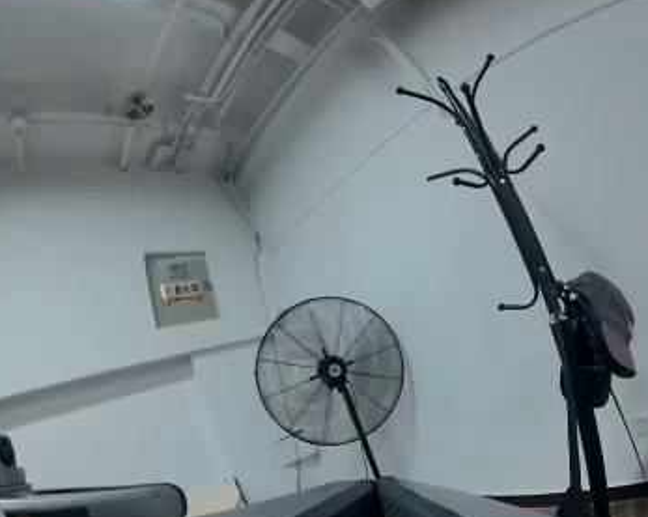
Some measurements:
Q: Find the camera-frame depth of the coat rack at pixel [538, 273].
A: Maybe 2.0 feet.
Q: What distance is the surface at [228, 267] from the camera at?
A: Looks like 8.2 feet.
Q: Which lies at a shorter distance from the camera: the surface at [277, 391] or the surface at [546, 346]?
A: I'd say the surface at [546, 346].
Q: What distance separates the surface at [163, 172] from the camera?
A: It's roughly 8.5 feet from the lens.
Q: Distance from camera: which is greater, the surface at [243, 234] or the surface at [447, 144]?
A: the surface at [243, 234]
